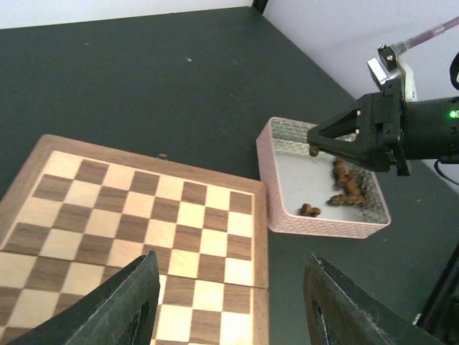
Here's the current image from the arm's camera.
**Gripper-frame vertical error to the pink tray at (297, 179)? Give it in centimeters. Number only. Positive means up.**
-13.0

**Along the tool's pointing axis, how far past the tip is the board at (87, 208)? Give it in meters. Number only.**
0.182

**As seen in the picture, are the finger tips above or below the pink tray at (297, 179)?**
below

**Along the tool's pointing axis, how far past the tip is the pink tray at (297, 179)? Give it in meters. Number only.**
0.332

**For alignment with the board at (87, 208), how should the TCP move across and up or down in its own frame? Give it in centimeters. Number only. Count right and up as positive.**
[-15.8, -9.2]

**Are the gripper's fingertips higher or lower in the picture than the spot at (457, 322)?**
higher

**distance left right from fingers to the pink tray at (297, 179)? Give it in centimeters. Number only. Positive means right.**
+10.1

